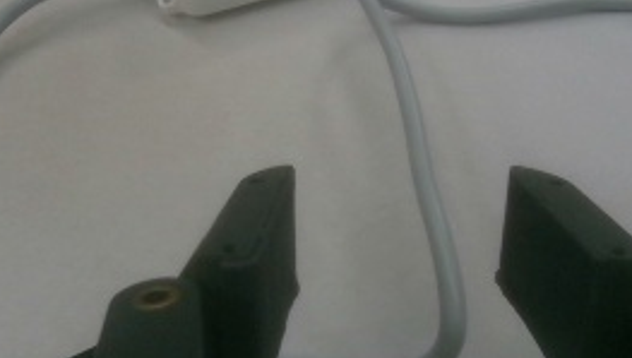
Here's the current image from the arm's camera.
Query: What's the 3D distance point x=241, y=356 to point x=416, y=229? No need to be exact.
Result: approx. 13 cm
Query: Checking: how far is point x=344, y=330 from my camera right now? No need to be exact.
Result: approx. 17 cm
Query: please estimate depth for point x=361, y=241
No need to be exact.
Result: approx. 19 cm
